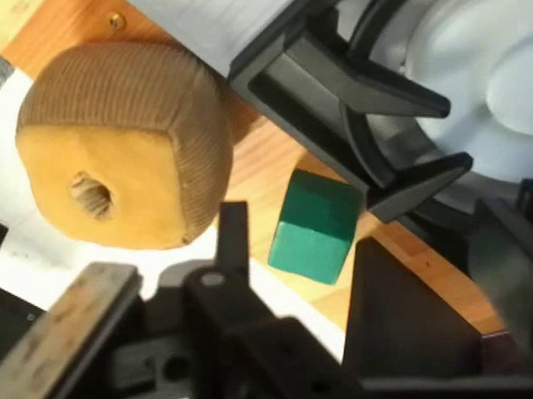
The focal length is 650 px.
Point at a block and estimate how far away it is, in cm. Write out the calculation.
Position in the image: (320, 213)
Edge pixels: (280, 216), (353, 238)
Size in pixels = √((353 - 280)² + (238 - 216)²) = 76 px
True size ≈ 2.7 cm
Distance = focal length · true size / size in pixels = 650 · 2.7 / 76 = 23.1 cm
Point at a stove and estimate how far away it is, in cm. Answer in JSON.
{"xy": [529, 34], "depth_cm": 17.0}
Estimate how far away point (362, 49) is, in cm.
17.9
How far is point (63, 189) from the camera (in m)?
0.208
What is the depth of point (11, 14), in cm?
23.8
